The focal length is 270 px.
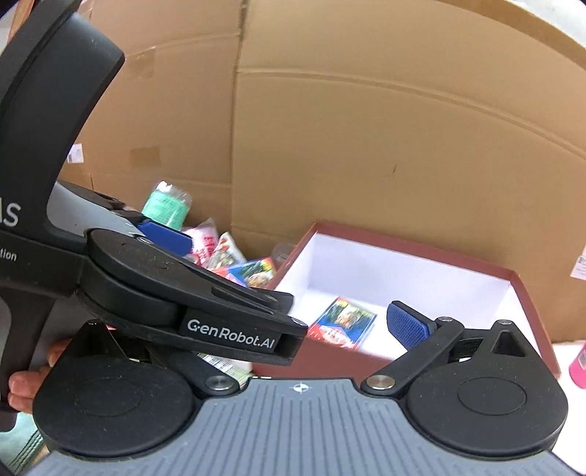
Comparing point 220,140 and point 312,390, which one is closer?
point 312,390

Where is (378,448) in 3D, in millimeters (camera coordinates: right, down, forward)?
(15, 38, 39)

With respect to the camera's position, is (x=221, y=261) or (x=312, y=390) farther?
(x=221, y=261)

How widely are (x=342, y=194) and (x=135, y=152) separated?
314 millimetres

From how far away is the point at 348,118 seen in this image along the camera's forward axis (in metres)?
0.261

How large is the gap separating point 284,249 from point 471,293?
0.796 ft

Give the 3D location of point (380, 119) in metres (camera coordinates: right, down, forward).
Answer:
(0.084, -0.128, 0.253)

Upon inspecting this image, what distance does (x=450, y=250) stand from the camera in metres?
0.288

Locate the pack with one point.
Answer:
(342, 322)

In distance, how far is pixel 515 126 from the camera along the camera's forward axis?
0.207m

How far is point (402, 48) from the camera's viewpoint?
213 millimetres

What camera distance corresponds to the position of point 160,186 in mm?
278

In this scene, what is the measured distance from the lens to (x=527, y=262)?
263 millimetres

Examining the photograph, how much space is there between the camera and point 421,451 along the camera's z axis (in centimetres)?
3.7

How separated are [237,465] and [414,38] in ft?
1.079

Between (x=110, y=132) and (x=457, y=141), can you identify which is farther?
(x=110, y=132)

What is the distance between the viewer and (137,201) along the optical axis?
38.2 centimetres

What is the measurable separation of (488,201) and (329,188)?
18.7 centimetres
